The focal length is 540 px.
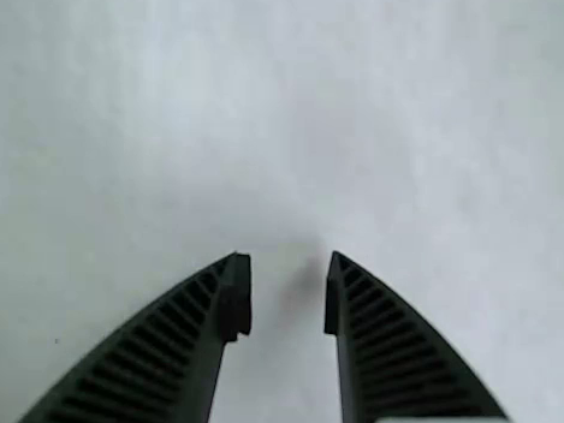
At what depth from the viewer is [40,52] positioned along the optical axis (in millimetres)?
147

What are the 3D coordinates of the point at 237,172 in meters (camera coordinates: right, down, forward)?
(-0.013, -0.011, 0.156)

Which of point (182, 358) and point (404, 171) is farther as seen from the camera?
point (404, 171)

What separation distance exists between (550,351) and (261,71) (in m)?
0.121

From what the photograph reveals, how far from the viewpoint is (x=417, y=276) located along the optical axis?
163 mm

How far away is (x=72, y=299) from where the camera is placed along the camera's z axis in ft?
0.516

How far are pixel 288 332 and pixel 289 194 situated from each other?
1.62 inches

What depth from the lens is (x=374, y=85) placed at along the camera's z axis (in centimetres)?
15.4

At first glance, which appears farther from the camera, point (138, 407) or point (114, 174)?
point (114, 174)

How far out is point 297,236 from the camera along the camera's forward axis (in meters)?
0.159

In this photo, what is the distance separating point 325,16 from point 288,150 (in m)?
0.039

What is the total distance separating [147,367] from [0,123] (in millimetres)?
94

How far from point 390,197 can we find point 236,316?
0.062 meters

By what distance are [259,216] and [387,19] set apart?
6.7cm

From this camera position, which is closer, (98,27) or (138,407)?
(138,407)

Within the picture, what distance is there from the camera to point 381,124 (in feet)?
0.513

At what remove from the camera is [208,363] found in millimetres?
110

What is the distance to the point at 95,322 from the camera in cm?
15.9

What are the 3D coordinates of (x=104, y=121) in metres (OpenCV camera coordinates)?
(-0.049, -0.025, 0.150)

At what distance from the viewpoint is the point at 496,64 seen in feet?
0.512

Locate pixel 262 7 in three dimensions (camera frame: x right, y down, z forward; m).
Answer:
(-0.005, -0.057, 0.149)
